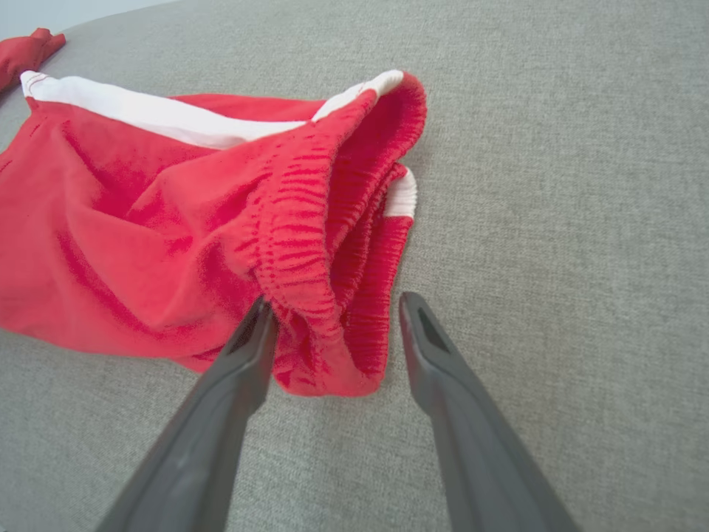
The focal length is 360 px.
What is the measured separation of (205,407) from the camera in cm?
7.0

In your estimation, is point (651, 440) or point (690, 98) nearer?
point (651, 440)

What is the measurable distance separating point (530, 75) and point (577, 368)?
134mm

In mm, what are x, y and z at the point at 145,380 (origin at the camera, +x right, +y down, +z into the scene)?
(-89, 48, 151)

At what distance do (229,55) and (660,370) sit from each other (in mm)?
285

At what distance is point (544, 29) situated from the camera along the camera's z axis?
0.606ft

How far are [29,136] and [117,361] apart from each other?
0.633 feet

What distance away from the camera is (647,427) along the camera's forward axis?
10.1cm

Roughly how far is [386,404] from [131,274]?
4.23 inches

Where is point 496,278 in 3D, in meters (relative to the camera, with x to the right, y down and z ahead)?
(0.050, 0.004, 0.128)

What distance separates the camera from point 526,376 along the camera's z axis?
0.11 m

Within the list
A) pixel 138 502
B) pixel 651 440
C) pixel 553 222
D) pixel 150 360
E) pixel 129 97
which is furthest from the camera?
pixel 129 97

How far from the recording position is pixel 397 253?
13.8 cm

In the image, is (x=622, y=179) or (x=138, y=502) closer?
(x=138, y=502)

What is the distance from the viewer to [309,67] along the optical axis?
212mm

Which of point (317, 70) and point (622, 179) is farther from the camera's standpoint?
point (317, 70)

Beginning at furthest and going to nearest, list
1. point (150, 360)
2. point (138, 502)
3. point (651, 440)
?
point (150, 360) > point (651, 440) > point (138, 502)

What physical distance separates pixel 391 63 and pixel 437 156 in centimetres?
7.5

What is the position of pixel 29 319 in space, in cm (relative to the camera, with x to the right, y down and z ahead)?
(-15.7, 2.6, 16.8)

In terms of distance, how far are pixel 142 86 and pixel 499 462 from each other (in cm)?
30.5

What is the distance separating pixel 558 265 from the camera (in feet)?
0.41

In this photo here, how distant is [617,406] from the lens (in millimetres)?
105

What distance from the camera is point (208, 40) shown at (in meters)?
0.27
